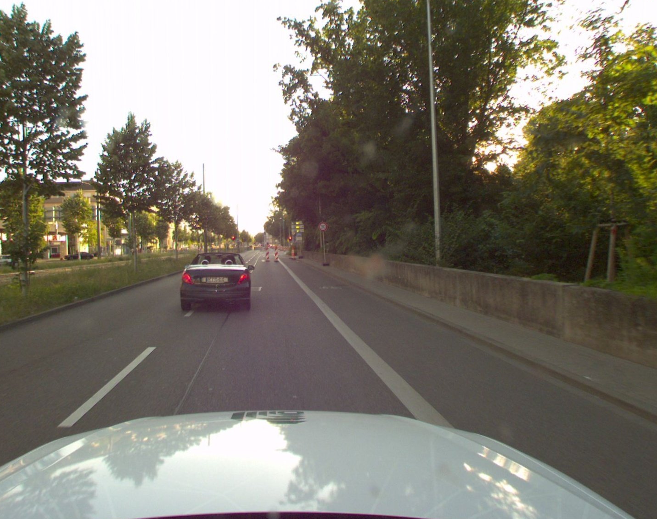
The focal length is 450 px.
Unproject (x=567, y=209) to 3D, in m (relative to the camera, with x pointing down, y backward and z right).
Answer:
(-1.03, -9.93, 4.75)

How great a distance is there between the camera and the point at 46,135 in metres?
9.88

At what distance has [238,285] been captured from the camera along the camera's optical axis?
32.4 ft

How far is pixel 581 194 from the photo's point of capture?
10.4 meters

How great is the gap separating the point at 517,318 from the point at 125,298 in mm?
9973

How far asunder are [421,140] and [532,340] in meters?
9.57

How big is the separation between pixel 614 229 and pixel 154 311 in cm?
962

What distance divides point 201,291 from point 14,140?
5997 mm

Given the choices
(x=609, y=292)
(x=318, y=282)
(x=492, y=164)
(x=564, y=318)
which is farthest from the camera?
(x=318, y=282)

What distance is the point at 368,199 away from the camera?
25881 mm

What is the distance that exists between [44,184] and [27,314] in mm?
4234

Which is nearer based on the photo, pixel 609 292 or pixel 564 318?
pixel 609 292

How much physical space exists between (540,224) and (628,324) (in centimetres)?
584

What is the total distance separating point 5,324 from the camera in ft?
24.2

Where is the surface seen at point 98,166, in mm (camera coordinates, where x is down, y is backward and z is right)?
(-4235, -19119, -10696)

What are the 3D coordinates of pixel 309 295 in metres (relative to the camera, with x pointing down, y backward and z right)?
(1.07, -13.80, -0.69)

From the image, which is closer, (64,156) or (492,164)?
(64,156)

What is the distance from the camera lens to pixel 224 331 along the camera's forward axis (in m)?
7.79

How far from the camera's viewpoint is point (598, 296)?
20.7 feet

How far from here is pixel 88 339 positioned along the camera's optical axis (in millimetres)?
6971

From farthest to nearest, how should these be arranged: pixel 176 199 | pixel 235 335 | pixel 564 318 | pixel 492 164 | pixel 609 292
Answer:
pixel 176 199 → pixel 492 164 → pixel 235 335 → pixel 564 318 → pixel 609 292

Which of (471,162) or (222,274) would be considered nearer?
(222,274)

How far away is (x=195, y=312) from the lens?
390 inches
